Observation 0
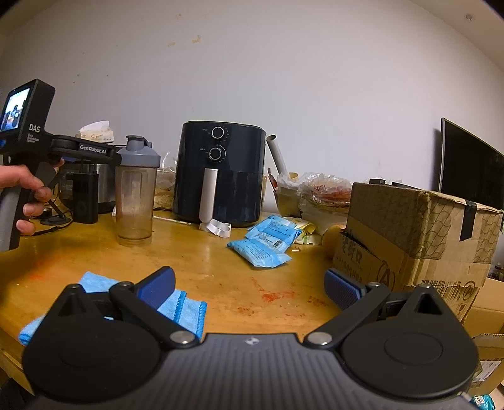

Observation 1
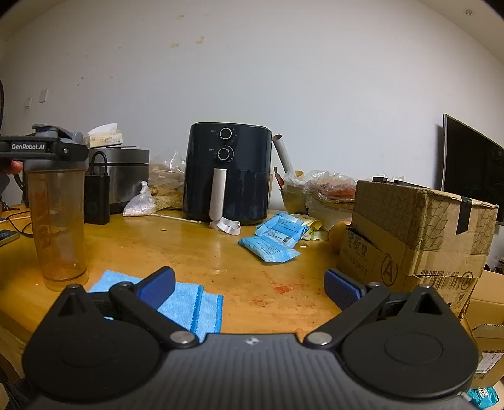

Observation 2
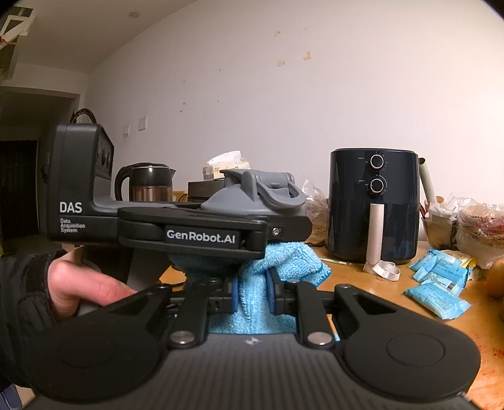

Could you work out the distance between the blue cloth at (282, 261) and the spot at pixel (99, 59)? 2.934 metres
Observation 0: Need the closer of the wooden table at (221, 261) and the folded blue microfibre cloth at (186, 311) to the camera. the folded blue microfibre cloth
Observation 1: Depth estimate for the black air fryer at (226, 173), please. 0.636 metres
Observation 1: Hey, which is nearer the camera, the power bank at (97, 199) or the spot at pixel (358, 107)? the power bank at (97, 199)
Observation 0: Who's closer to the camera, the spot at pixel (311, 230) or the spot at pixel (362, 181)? the spot at pixel (311, 230)
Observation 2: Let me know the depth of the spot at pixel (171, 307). 0.081 metres
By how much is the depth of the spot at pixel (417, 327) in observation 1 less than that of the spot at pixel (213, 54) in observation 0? 0.922 metres
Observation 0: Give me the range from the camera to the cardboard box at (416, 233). 0.171 metres
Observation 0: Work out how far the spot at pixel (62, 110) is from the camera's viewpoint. 1.004 metres
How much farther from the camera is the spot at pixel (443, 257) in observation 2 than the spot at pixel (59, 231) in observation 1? 0.175 metres
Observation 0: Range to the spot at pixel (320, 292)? 0.330 metres
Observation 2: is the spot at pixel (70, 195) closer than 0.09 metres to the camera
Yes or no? no
